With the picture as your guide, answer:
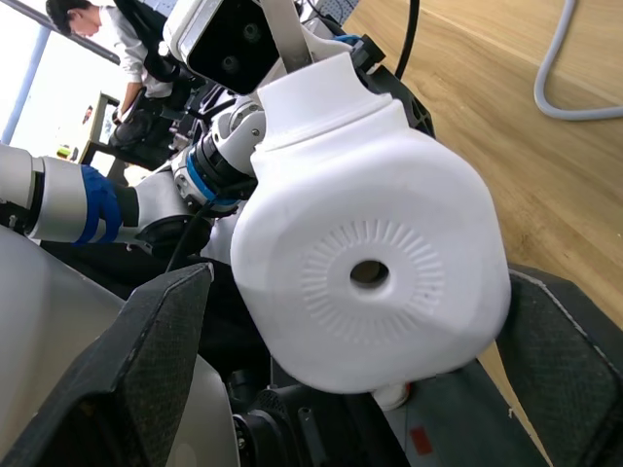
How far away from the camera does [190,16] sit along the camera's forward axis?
16.0cm

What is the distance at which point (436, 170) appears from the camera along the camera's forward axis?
0.076 m

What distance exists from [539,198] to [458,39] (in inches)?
8.51

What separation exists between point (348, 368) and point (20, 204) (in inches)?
10.97

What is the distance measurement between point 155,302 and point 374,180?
0.049 metres

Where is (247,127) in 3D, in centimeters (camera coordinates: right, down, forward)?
(-4.7, -7.6, 27.6)

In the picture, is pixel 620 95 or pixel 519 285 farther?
pixel 620 95

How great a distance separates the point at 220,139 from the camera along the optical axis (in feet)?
0.944

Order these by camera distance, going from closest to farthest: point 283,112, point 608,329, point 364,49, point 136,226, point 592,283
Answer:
point 608,329, point 283,112, point 364,49, point 592,283, point 136,226

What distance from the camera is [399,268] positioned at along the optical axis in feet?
0.261

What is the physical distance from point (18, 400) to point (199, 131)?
22.9 cm

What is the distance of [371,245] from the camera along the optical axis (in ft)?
0.272

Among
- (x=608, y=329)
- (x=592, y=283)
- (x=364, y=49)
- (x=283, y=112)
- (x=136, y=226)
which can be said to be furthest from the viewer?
(x=136, y=226)

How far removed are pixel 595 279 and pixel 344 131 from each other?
258 mm

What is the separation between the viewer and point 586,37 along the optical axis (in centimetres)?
30.6

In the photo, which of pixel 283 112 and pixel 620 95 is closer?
pixel 283 112

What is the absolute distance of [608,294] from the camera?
0.245 m

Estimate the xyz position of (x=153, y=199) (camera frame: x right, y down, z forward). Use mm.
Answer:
(-137, -28, 328)

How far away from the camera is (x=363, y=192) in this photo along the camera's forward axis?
78 mm

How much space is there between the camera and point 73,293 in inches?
8.77

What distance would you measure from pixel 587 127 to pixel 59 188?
39.8 cm

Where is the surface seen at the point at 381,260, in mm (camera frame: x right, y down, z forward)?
(15, 6, 83)

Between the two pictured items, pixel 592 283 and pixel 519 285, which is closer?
pixel 519 285
